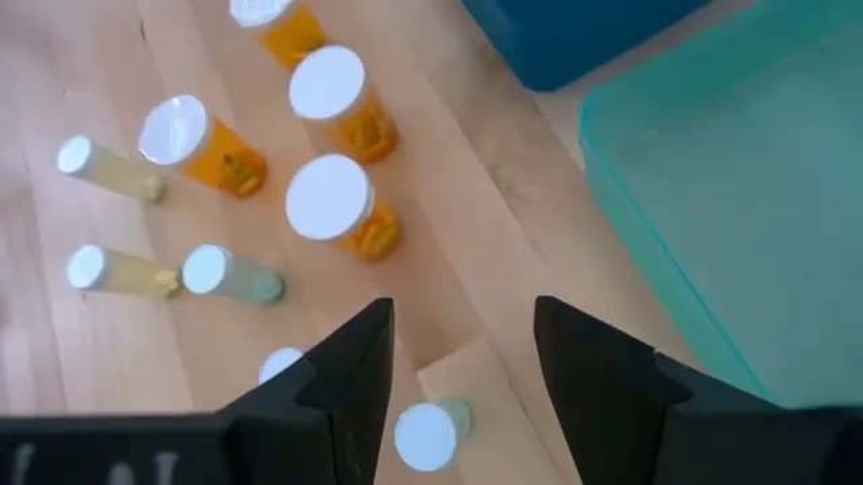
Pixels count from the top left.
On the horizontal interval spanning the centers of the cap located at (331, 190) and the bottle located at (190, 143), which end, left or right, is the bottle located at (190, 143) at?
left
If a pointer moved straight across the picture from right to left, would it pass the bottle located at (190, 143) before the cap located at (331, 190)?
no
